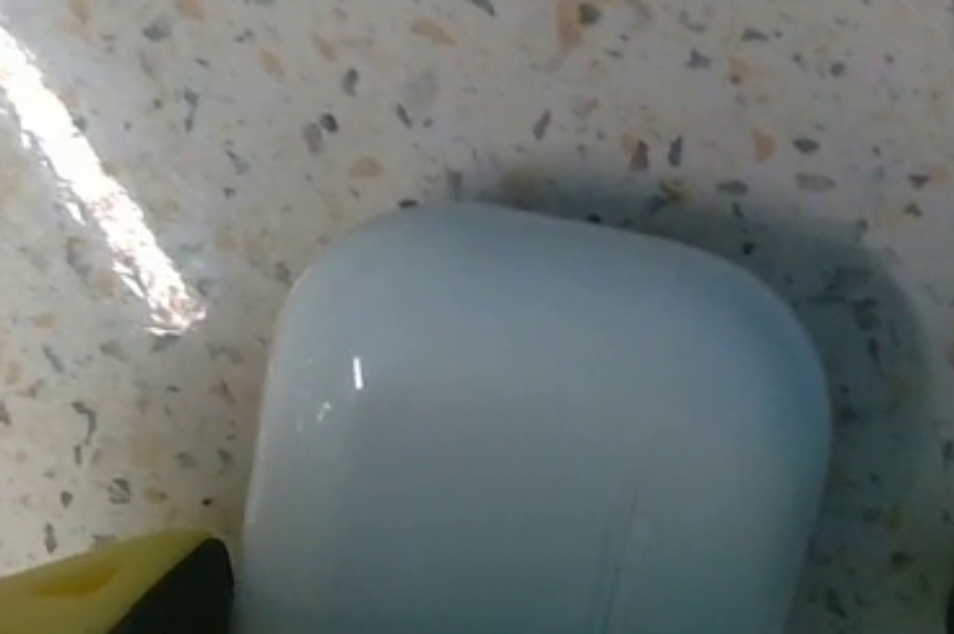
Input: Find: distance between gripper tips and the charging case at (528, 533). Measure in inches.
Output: approximately 0.8 in
